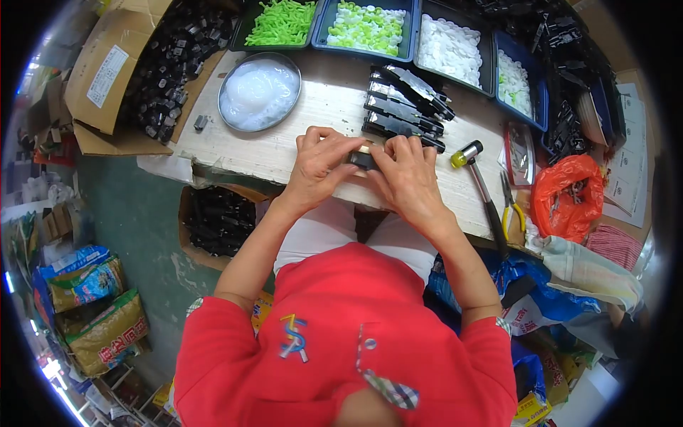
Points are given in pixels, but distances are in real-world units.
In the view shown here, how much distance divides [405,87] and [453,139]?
12.1 cm

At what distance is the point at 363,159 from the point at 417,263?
11.64 inches

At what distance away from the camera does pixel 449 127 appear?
311mm

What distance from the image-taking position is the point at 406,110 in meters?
0.276

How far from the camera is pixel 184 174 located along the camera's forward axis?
1.093 ft

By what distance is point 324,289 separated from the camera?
288 millimetres

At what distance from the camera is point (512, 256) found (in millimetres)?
348

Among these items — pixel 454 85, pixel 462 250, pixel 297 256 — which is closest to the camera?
pixel 462 250

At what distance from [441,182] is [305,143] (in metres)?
0.221

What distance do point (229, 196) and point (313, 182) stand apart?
54.9 centimetres

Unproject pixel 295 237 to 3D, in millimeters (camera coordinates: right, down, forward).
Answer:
(-83, 66, 455)

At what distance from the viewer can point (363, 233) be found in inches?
20.94

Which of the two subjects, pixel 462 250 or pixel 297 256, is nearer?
pixel 462 250

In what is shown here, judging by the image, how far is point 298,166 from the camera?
0.260 metres

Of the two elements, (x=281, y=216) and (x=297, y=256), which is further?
(x=297, y=256)

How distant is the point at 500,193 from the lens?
31.8 centimetres

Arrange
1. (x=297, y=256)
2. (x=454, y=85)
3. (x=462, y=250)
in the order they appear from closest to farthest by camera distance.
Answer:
(x=462, y=250) < (x=454, y=85) < (x=297, y=256)

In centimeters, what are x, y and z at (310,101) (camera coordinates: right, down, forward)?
(-3.8, -16.6, 31.9)

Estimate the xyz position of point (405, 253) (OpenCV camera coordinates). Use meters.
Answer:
(0.157, 0.105, 0.462)

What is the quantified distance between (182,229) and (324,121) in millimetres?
667

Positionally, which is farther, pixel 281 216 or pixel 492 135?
pixel 492 135

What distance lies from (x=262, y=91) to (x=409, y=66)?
21.9 centimetres

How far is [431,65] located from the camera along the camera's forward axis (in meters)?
0.273
